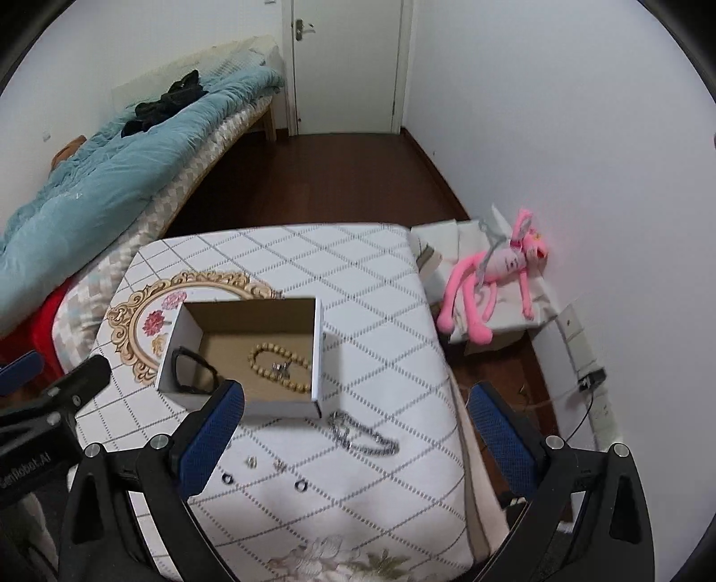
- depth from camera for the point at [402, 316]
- It's roughly 0.379 m from the lens.
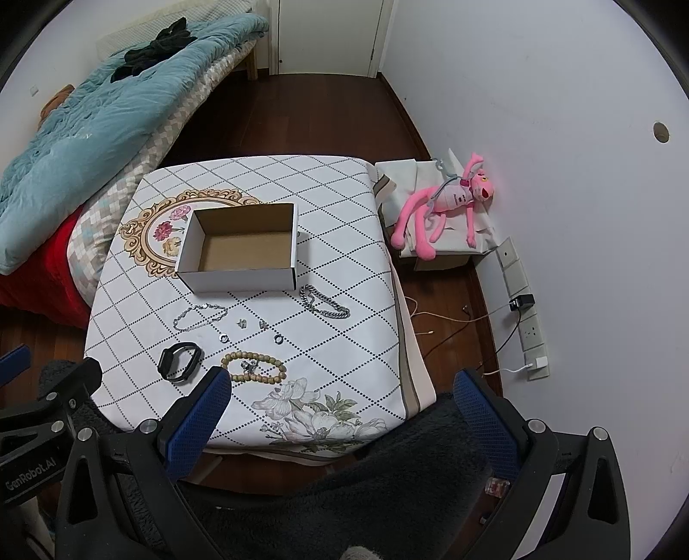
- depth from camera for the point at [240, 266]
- It's roughly 0.420 m from the lens.
